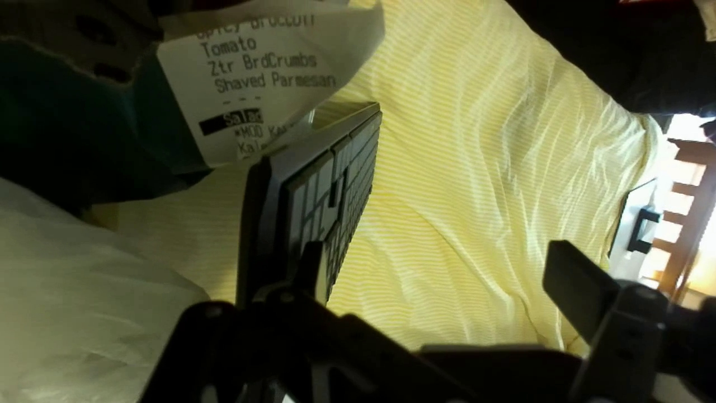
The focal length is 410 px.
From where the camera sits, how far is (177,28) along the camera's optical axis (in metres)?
0.15

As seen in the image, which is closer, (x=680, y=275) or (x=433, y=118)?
(x=433, y=118)

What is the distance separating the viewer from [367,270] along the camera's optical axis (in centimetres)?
58.7

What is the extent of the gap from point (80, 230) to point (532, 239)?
0.81m

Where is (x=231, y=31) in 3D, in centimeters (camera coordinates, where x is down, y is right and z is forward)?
(-5.5, -4.2, 13.1)

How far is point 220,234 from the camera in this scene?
442mm

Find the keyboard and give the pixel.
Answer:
(319, 191)

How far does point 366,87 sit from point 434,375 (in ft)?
1.50

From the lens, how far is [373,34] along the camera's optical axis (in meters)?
0.13

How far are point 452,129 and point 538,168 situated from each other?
0.27 m

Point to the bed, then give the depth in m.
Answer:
[447,151], 0.615 m

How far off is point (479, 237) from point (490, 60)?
29.2cm

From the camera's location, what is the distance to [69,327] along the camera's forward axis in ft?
0.49

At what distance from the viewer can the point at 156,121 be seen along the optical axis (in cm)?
13.7

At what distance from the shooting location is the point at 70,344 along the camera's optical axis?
159 millimetres

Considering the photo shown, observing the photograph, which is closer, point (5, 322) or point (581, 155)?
point (5, 322)

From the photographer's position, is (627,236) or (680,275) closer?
(627,236)

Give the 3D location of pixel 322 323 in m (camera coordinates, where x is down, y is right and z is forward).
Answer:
(0.028, -0.009, 0.097)

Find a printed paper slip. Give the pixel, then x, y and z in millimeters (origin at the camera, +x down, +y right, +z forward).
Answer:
(268, 73), at (-45, -32, 140)

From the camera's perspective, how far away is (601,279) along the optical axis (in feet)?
0.42
